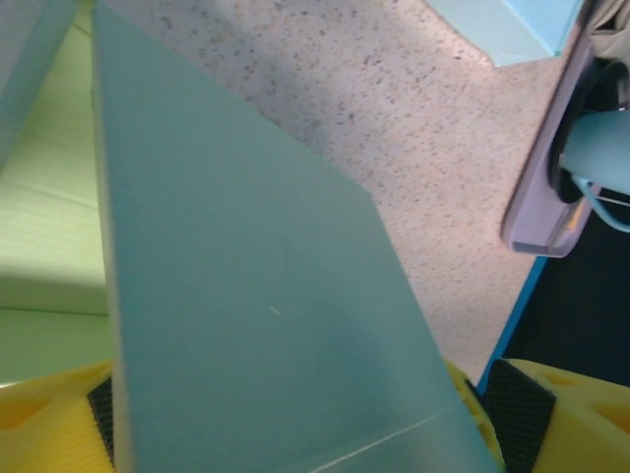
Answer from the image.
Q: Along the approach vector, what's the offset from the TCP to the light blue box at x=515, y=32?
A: Around 20.2 cm forward.
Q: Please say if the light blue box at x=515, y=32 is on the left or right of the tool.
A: Looks like right.
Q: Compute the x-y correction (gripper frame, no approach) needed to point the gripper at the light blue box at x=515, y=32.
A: It's 11.9 cm right and 7.9 cm up.
